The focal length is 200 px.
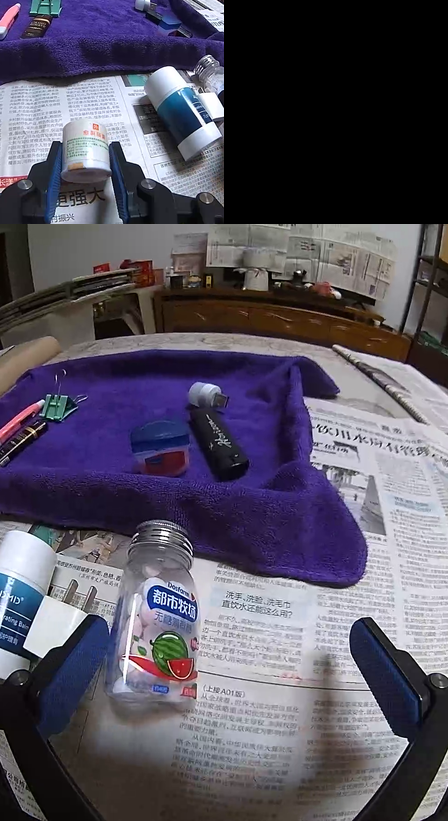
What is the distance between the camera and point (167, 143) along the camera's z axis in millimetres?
158

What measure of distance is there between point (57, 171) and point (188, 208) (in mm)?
65

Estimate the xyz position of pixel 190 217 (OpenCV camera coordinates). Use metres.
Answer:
(0.034, 0.044, 0.069)

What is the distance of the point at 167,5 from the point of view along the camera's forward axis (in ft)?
1.037

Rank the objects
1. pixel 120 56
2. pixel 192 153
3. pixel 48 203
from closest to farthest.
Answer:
1. pixel 48 203
2. pixel 192 153
3. pixel 120 56

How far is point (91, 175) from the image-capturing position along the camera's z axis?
10.3 cm

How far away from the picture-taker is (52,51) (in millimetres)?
151

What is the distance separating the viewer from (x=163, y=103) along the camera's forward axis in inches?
5.99

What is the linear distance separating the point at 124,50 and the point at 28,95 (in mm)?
97

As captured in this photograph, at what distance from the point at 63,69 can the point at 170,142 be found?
11.0 centimetres

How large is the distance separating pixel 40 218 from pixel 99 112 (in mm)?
110

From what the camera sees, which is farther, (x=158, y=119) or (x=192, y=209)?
(x=158, y=119)

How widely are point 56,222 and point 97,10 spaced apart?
273 mm

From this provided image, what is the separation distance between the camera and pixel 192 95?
0.148 m

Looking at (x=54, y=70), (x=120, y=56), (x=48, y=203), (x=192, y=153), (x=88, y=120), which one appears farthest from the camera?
(x=120, y=56)

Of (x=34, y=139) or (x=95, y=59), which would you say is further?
(x=95, y=59)

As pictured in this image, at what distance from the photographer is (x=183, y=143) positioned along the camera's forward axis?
141 mm

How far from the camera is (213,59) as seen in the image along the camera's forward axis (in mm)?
195

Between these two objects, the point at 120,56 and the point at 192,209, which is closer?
the point at 192,209

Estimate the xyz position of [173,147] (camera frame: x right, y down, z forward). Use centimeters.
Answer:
(5.2, 3.0, 15.8)

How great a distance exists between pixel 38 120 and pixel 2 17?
15.9 centimetres

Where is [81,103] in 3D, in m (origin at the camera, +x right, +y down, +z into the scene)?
(-0.025, -0.007, 0.164)

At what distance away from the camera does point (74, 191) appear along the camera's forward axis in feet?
0.399
